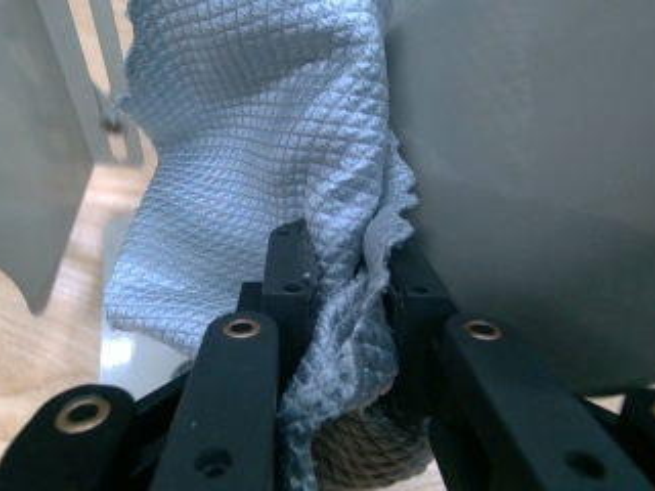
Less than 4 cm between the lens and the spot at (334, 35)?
nope
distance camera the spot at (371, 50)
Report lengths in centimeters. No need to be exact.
10 cm
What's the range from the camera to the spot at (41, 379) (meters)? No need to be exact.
0.16 m
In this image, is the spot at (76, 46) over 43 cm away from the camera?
nope
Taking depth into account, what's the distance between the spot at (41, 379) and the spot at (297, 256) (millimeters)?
130 mm
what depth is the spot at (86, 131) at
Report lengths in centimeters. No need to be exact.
22 cm
